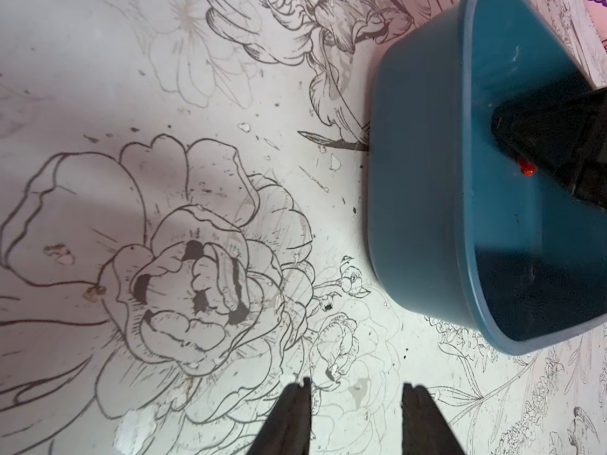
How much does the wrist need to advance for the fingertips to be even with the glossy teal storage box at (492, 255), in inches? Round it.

6 inches from the fingertips.

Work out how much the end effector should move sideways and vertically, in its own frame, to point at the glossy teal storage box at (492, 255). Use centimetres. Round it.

Move 10 centimetres right and 7 centimetres down.

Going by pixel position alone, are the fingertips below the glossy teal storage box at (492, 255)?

Yes.

